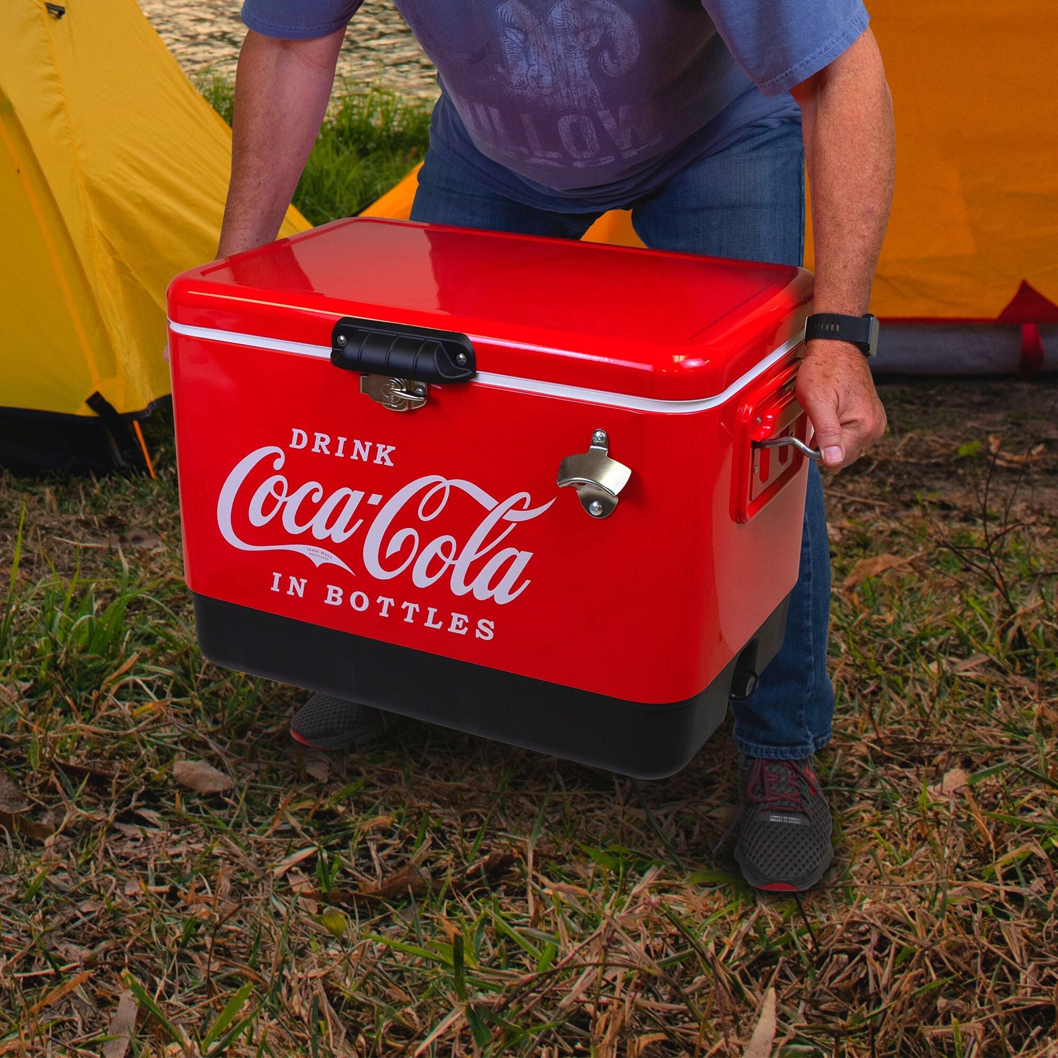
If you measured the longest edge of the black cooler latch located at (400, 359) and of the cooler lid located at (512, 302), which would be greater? The cooler lid.
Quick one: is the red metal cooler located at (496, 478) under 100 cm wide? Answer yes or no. Yes.
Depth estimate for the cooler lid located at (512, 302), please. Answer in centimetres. 194 cm.
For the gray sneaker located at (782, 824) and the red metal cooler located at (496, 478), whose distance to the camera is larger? The gray sneaker.
